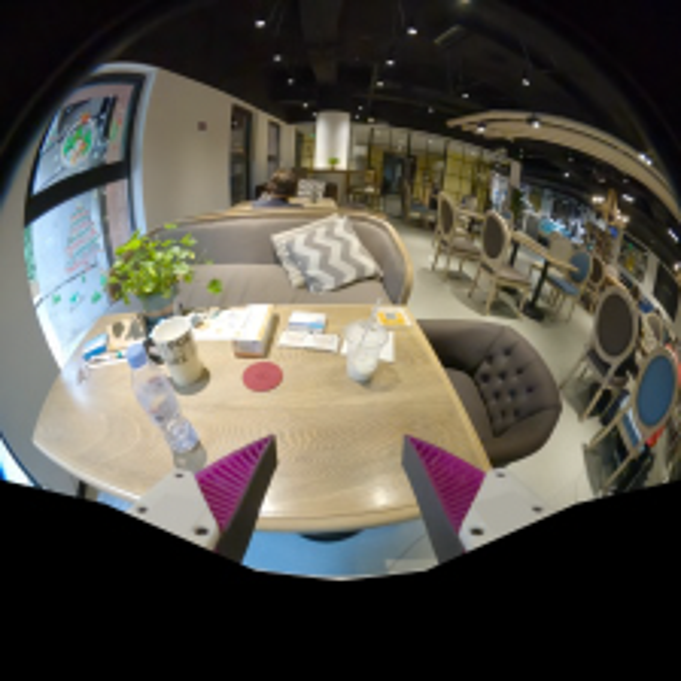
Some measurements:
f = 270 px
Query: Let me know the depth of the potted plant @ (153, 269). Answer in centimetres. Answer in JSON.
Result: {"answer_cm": 55.7}
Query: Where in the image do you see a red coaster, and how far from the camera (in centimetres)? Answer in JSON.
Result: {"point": [262, 378], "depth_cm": 54.9}
